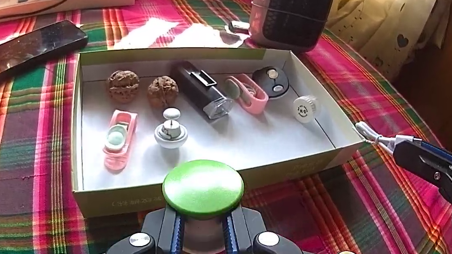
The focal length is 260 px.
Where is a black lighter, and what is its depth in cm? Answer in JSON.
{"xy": [201, 91], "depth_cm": 23.1}
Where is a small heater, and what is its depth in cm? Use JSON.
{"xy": [290, 2], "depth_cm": 31.1}
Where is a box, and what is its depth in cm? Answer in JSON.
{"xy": [117, 202], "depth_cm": 14.4}
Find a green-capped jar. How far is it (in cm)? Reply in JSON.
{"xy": [203, 186], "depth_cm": 10.2}
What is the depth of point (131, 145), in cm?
19.9
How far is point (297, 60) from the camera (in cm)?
28.5
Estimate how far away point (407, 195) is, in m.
0.218
